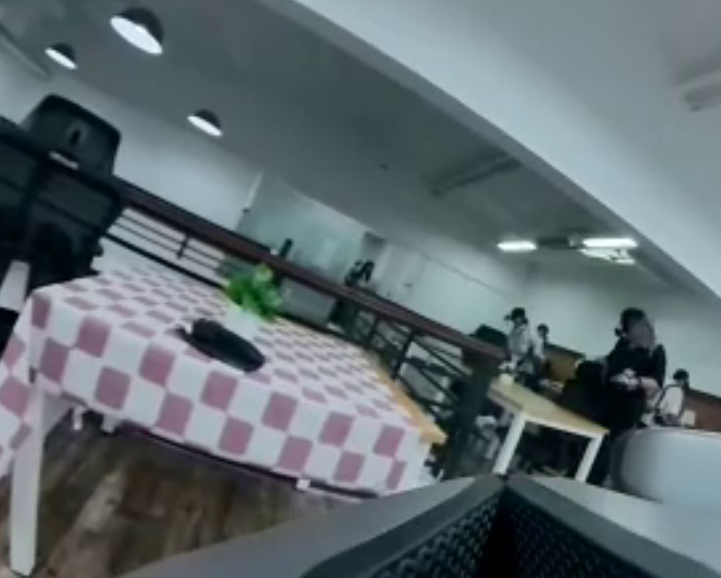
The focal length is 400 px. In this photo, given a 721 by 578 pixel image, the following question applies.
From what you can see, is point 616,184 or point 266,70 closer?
point 616,184

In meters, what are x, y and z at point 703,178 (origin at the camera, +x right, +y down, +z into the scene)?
(2.718, -0.927, 2.367)

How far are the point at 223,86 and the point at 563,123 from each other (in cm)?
508.9

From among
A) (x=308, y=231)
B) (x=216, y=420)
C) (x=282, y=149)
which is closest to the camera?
(x=216, y=420)

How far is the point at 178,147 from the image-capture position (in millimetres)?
6012

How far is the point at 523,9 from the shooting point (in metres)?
2.021

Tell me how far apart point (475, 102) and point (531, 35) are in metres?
0.685

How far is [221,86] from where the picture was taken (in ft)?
18.293

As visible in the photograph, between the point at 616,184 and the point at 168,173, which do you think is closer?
the point at 616,184

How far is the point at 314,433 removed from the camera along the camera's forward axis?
930mm

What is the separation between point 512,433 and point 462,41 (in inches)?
90.24

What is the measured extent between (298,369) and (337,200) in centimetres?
525.2

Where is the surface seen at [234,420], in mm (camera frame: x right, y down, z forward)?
(-281, 281, 888)

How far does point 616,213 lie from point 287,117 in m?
4.930

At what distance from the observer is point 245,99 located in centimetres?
566.9

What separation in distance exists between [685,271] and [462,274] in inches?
155.64

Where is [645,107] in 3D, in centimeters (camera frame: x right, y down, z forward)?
(197.0, -135.8, 221.4)

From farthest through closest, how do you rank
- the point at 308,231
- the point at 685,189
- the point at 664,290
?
the point at 308,231 → the point at 664,290 → the point at 685,189

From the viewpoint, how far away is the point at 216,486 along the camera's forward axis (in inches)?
66.45

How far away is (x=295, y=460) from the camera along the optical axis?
92.4 centimetres

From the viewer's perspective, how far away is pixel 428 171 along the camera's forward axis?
5.966 m

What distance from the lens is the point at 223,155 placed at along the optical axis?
241.02 inches

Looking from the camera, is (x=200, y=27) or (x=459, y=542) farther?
(x=200, y=27)
